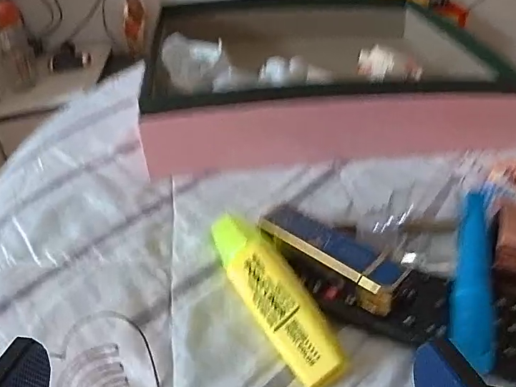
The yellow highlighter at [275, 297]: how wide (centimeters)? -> 2.5 cm
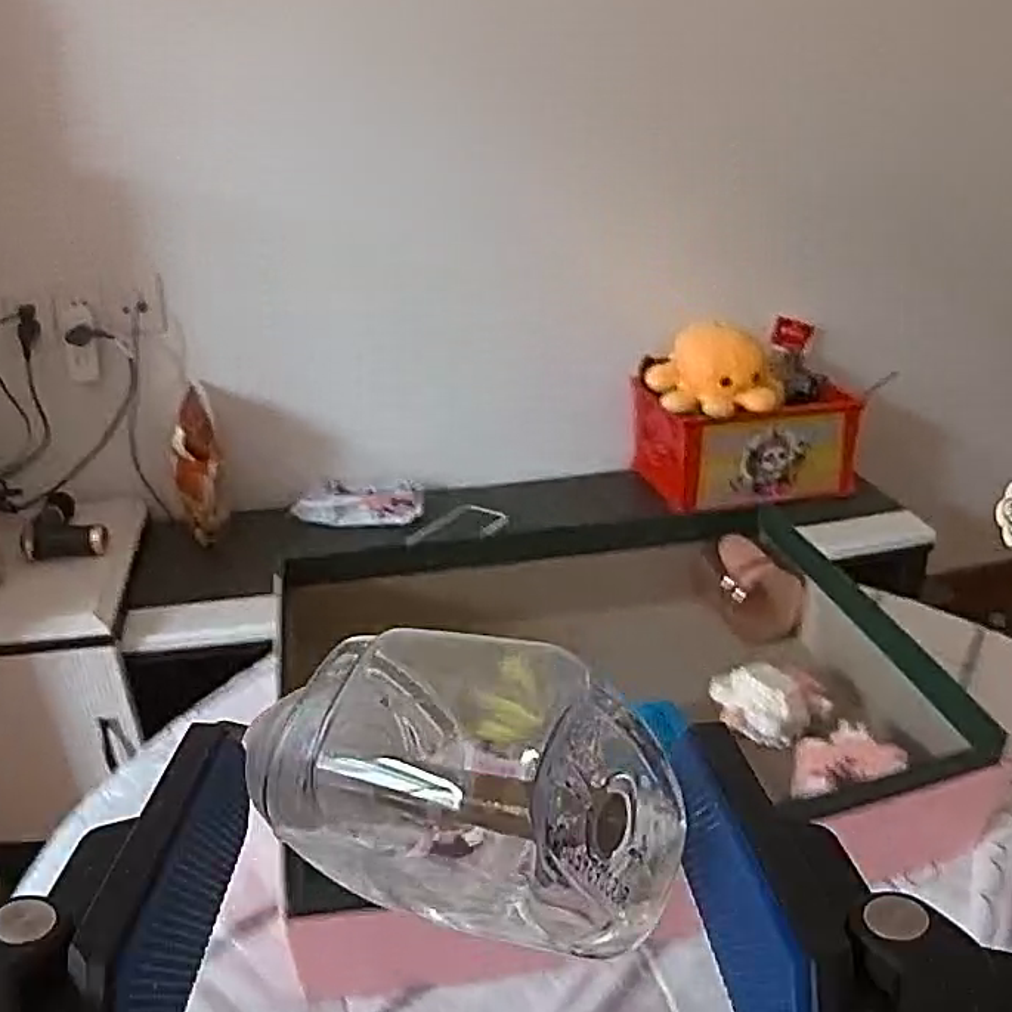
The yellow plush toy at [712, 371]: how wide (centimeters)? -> 18.4 cm
